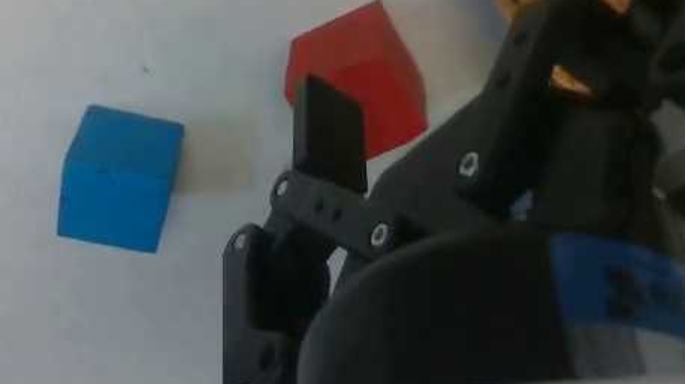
Q: Is the blue block at (120, 168) more than 2 cm wide from edge to edge? Write 1 for yes and 0 for no.
A: 1
Q: Left or right: which way does the blue block at (120, 168) travel to reach the red block at (356, 51) in this shot?
A: right
Q: Considering only the image's vertical axis, to reach the red block at (356, 51), which way does the blue block at (120, 168) need to move?
A: up
